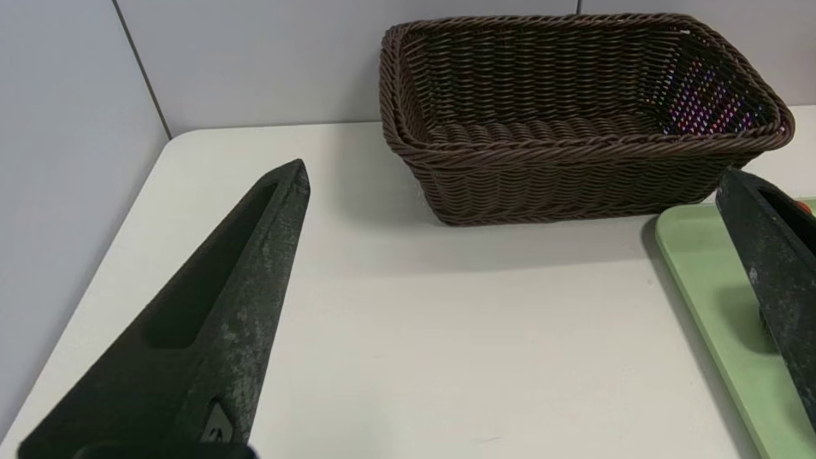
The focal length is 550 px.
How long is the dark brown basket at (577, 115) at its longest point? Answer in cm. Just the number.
29.3
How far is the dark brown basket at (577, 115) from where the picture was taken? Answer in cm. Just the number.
55.2
